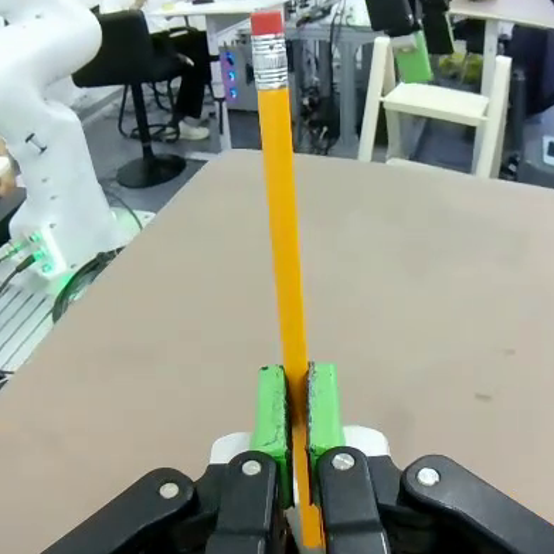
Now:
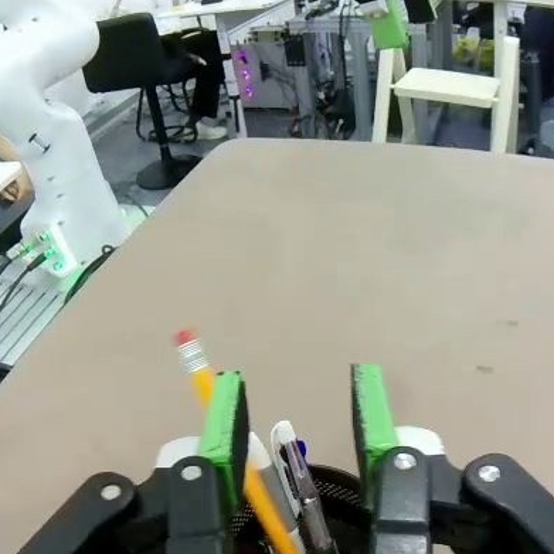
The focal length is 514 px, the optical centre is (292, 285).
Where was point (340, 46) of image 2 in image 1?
[328, 53]
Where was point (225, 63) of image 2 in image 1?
[213, 64]
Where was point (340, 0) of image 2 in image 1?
[333, 8]
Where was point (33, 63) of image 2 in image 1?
[35, 61]
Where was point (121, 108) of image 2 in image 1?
[103, 103]
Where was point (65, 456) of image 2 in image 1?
[70, 473]
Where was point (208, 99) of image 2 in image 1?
[193, 99]
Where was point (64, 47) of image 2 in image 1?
[67, 46]
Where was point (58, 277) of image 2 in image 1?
[47, 279]
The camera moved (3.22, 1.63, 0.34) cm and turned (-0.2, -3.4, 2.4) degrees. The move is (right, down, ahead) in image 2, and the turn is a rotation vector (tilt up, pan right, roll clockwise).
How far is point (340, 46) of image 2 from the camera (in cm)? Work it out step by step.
Same point in image 1: (328, 53)
Lens distortion: too large to triangulate
Estimated depth ≈ 218.1 cm
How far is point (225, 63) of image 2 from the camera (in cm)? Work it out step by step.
Same point in image 1: (213, 64)
Lens distortion: too large to triangulate
Estimated depth ≈ 229.0 cm
